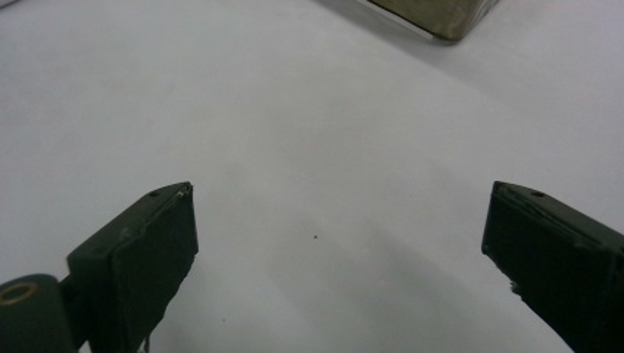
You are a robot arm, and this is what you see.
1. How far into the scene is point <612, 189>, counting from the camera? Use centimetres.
14 centimetres
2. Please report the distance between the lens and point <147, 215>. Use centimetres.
7 centimetres
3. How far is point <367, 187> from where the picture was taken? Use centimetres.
14 centimetres
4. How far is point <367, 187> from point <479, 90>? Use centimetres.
9 centimetres
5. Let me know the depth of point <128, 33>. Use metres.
0.18 metres
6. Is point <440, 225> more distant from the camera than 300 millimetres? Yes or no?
No
